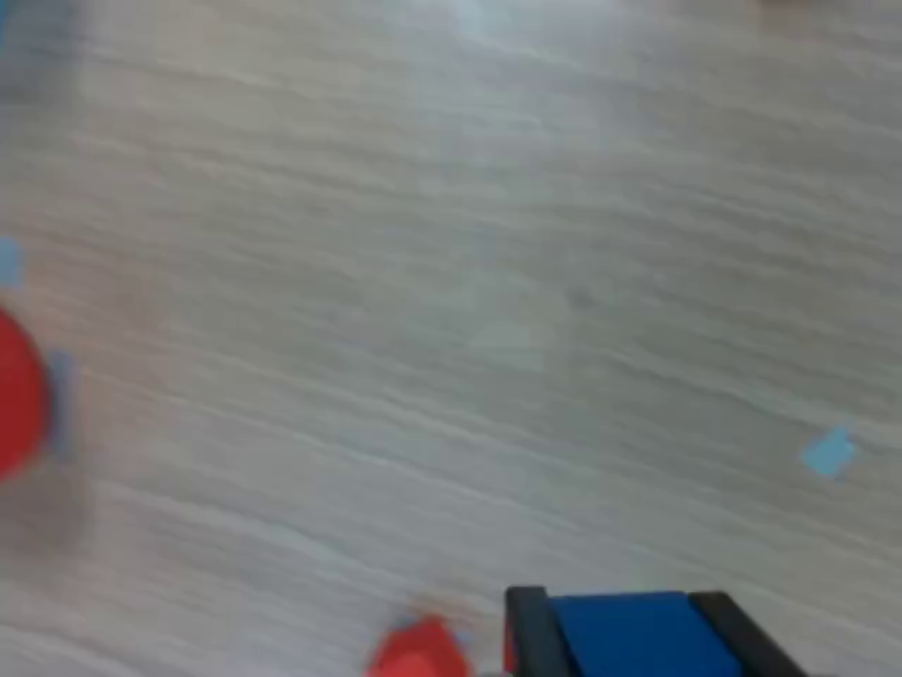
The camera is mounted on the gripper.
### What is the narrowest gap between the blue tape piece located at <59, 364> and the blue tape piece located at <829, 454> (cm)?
25.7 cm

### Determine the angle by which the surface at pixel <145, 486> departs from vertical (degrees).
90°

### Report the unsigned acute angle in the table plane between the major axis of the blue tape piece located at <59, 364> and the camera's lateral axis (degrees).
83°

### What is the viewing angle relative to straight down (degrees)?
20°

